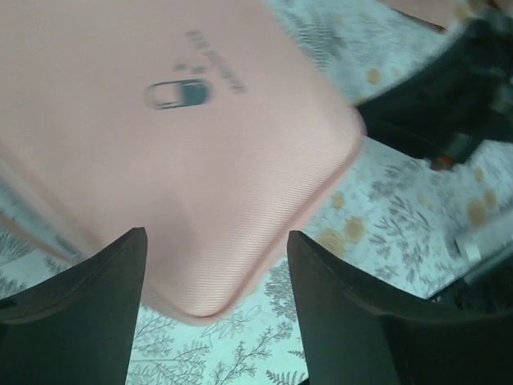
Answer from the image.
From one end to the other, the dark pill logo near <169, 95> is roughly 43 mm.
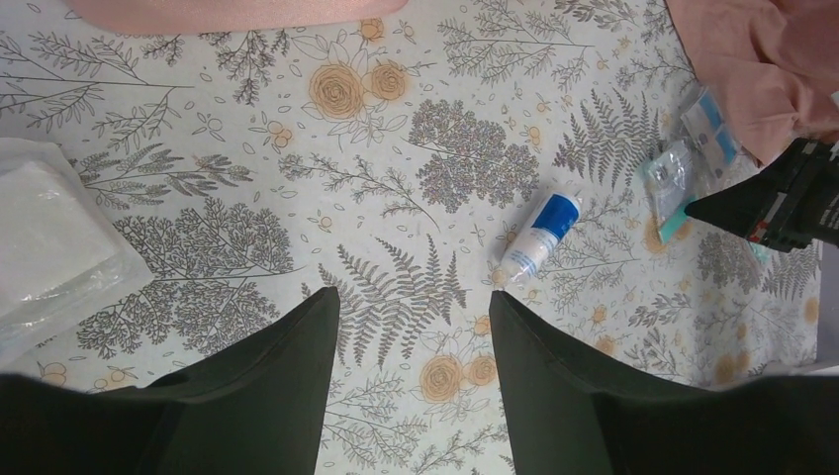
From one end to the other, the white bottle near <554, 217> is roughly 92 mm.
